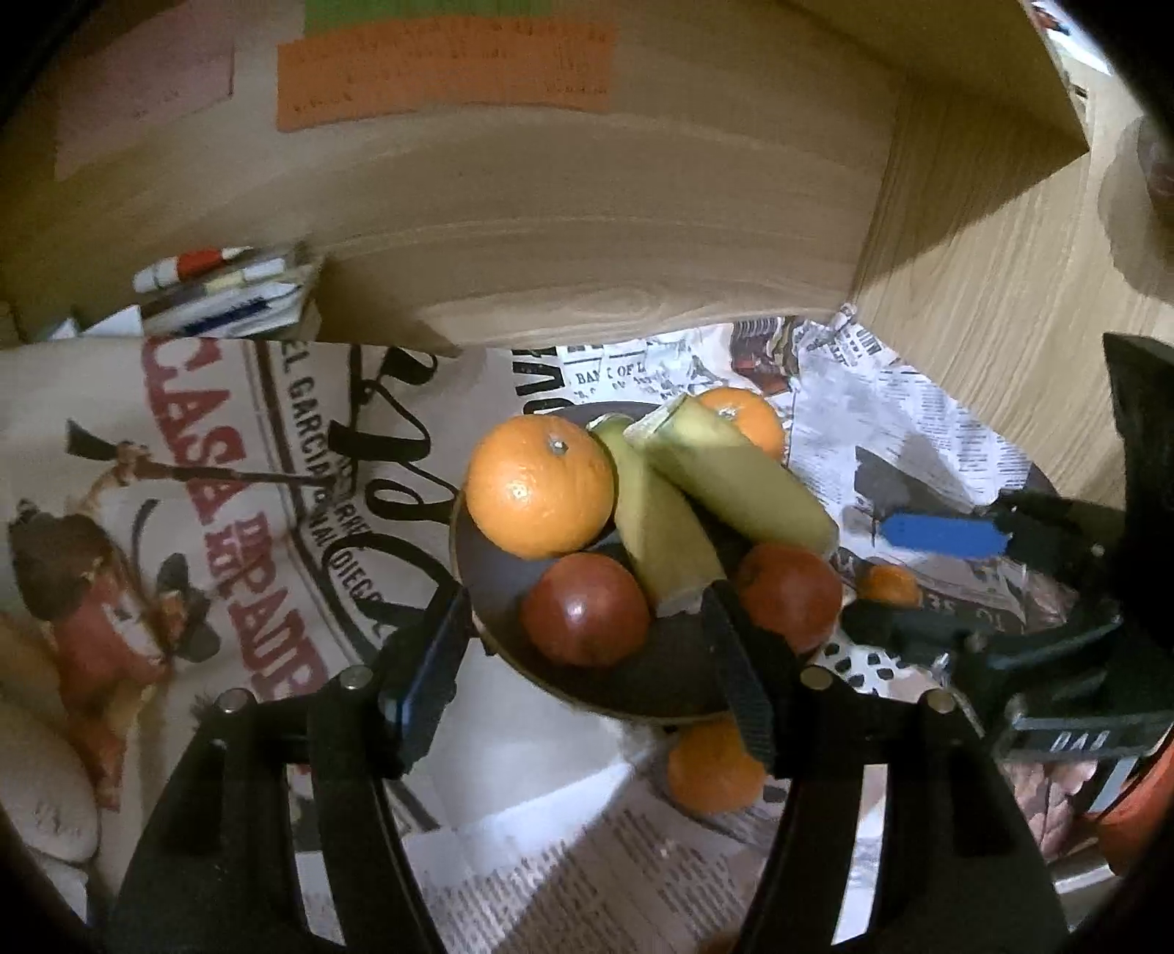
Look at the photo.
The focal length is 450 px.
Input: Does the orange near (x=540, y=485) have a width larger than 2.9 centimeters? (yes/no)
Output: Yes.
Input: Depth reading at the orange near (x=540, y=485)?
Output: 17.8 centimeters from the camera.
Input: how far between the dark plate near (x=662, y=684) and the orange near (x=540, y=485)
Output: About 9.2 centimeters, straight-line.
